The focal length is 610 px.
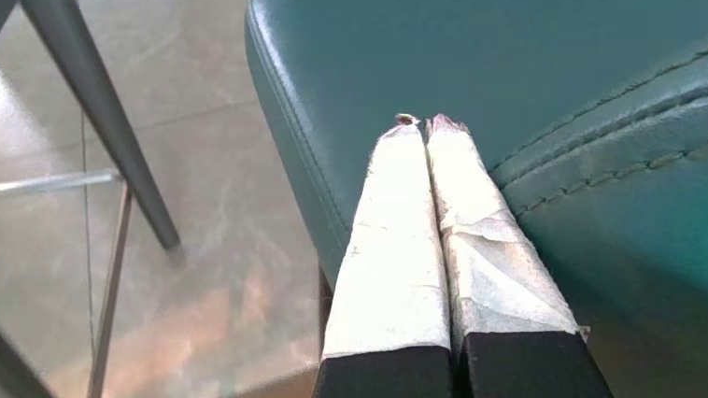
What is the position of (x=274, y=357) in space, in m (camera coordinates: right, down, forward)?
(-0.112, 0.227, 0.883)

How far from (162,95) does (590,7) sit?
110.9cm

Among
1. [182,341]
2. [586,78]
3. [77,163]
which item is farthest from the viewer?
[77,163]

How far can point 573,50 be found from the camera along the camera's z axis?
27.6 centimetres

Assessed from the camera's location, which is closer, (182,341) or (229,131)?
(182,341)

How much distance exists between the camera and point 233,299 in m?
0.947

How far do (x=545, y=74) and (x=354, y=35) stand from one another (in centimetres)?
9.2

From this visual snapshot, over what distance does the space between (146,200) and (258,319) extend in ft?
0.791

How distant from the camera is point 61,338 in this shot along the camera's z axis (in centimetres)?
91.5

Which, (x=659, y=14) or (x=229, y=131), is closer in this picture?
(x=659, y=14)

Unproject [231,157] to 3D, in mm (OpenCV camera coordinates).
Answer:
(-228, -79, 1148)

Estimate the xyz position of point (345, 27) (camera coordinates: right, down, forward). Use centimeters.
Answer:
(-0.4, -8.3, 28.8)

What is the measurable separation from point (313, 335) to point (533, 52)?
695 millimetres

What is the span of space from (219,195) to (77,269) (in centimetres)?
25.7

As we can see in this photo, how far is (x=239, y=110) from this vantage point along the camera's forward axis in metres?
1.230

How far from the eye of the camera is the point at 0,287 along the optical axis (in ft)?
3.204

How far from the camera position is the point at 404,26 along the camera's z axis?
0.287 metres

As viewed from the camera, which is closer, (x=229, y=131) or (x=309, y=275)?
(x=309, y=275)

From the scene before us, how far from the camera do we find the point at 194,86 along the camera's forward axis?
4.227 feet

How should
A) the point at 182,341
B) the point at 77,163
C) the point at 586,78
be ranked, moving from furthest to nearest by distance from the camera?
the point at 77,163 → the point at 182,341 → the point at 586,78

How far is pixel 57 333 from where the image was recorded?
92.2 centimetres

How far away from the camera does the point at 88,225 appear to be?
105.4 cm

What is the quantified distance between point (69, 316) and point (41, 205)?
25.1 centimetres
